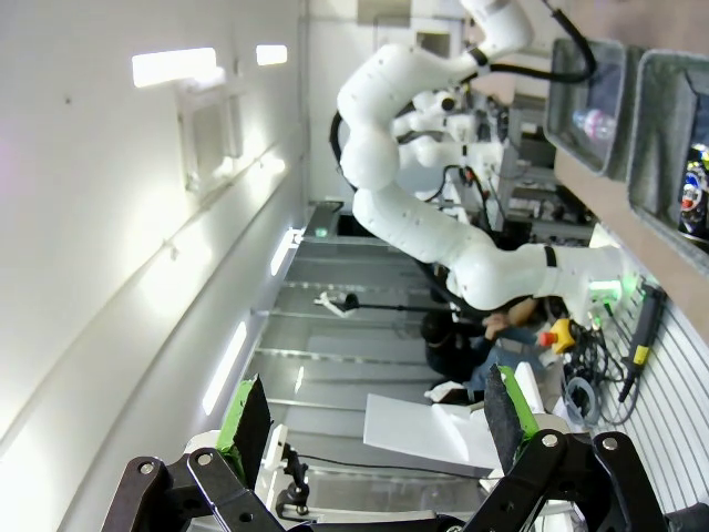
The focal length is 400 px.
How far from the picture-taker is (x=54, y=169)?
4.517 ft

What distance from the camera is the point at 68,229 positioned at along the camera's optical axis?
1.511 m

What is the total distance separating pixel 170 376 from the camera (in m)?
2.466

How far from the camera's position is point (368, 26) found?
5.030 meters

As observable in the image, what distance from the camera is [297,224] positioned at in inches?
212.52

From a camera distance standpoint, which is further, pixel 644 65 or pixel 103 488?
pixel 103 488

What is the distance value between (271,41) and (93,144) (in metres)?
3.053

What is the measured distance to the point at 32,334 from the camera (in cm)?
130.1

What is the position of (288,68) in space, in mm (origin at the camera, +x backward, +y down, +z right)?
(-4608, -2650, -804)

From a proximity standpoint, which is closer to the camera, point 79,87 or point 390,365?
point 79,87

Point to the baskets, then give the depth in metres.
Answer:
[604,111], 0.606 metres

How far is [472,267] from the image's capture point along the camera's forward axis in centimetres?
78.0

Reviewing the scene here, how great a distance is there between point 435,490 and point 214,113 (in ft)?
11.469

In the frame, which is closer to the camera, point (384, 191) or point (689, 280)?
point (689, 280)

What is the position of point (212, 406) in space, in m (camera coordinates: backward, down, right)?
(-2.976, 1.008, -1.108)

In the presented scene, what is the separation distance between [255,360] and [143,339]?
1837 millimetres

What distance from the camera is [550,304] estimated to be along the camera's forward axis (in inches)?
110.96

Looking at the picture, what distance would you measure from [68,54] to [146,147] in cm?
83.2
